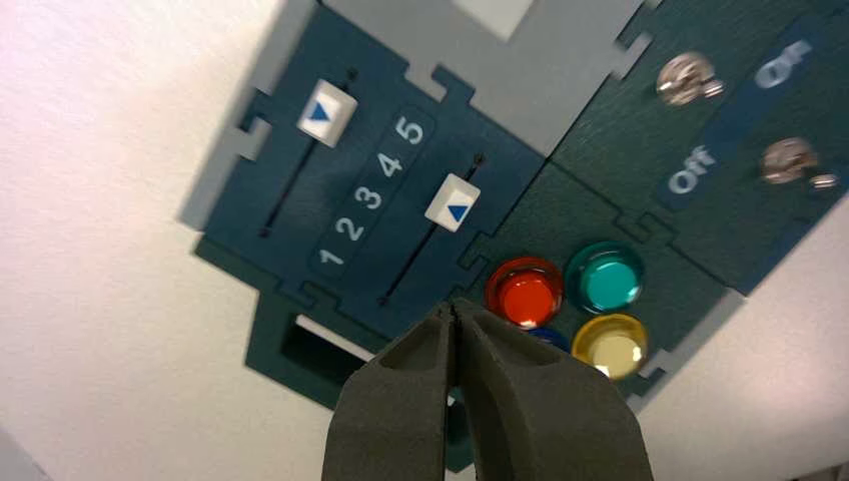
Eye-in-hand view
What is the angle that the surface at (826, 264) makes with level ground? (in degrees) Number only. 0
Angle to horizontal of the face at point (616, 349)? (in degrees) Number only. 11
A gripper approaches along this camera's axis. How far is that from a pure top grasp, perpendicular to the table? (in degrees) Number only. 18
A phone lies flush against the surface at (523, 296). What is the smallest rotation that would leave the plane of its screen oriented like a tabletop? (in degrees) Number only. 7
